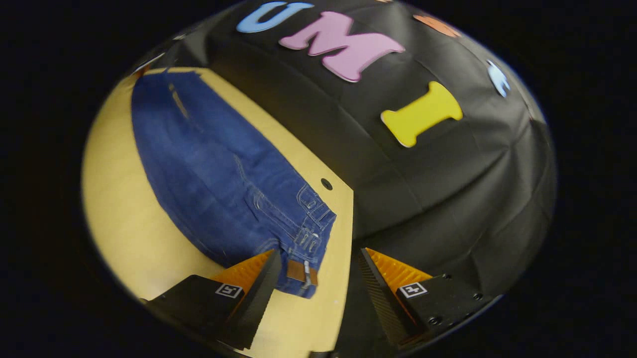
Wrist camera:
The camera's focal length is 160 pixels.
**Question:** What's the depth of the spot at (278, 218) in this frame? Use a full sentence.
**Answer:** From the viewpoint of this photo, the spot at (278, 218) is 25.7 centimetres away.

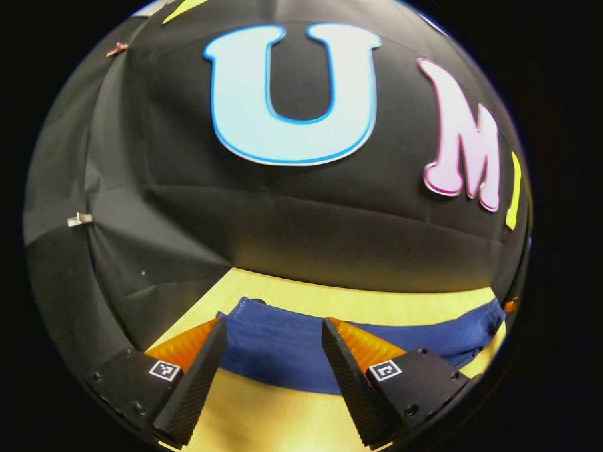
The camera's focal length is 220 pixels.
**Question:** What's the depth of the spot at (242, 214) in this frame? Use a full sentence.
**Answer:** From the viewpoint of this photo, the spot at (242, 214) is 43.3 centimetres away.

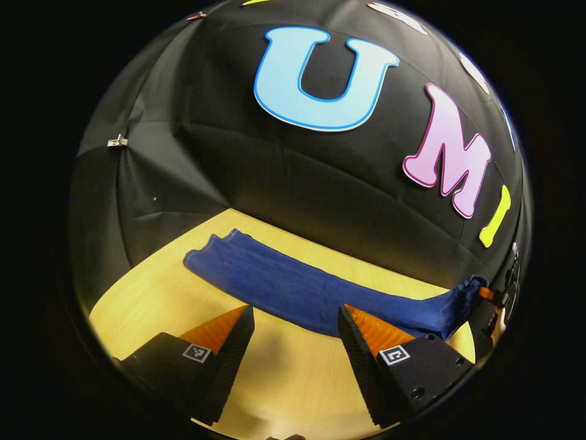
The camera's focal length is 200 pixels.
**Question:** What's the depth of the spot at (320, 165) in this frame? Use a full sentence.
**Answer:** From the viewpoint of this photo, the spot at (320, 165) is 44.6 centimetres away.

